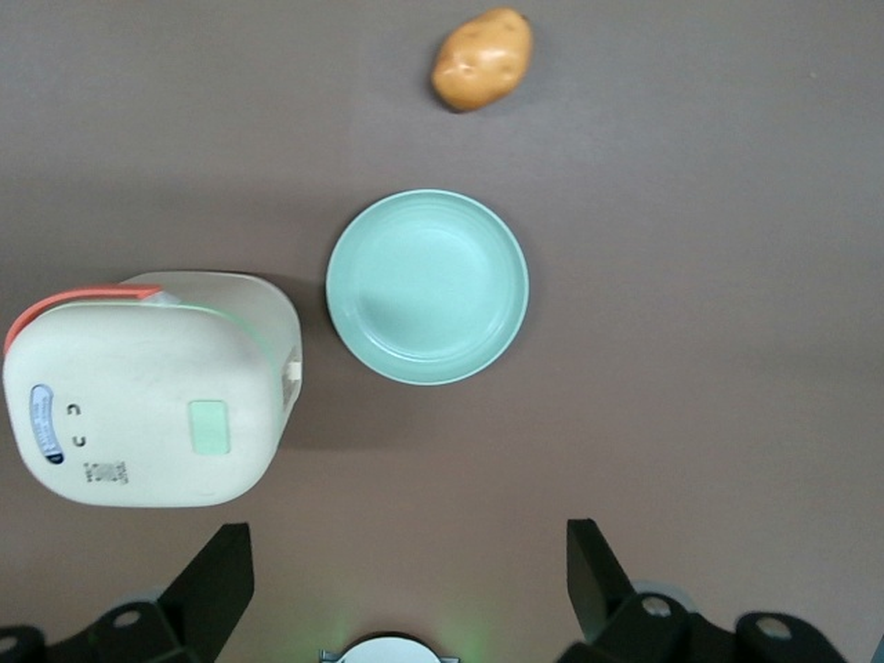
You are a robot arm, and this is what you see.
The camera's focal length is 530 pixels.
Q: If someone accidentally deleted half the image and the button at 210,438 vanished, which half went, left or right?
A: left
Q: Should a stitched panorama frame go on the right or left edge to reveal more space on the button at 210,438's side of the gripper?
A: left
